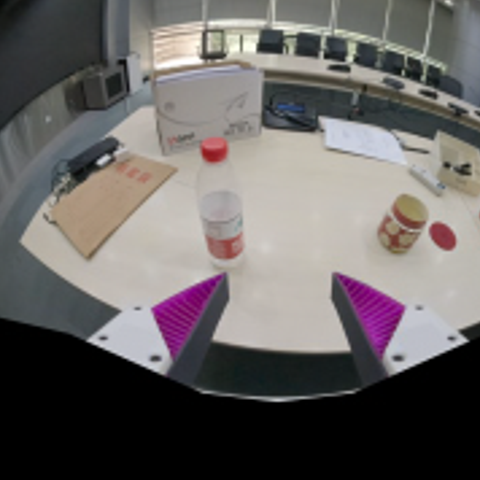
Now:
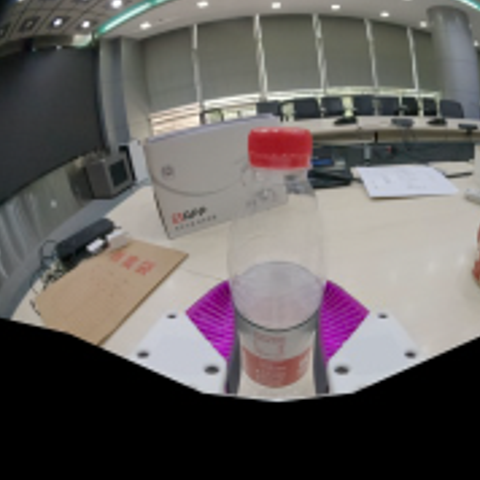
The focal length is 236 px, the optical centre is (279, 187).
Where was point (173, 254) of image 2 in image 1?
[166, 168]
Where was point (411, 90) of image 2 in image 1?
[418, 53]
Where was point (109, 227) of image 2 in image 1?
[114, 145]
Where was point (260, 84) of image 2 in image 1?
[268, 14]
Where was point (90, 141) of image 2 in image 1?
[89, 57]
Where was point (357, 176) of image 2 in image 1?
[322, 126]
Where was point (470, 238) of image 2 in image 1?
[392, 203]
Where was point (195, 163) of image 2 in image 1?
[191, 101]
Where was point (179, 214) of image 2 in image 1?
[174, 137]
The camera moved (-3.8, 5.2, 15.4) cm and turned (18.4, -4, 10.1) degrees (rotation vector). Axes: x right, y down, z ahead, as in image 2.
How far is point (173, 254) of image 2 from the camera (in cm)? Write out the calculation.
Same point in image 1: (166, 168)
Lens distortion: too large to triangulate
Depth ≈ 41.3 cm
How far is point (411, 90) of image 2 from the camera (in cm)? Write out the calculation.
Same point in image 1: (418, 53)
Lens distortion: too large to triangulate
Depth ≈ 516.5 cm
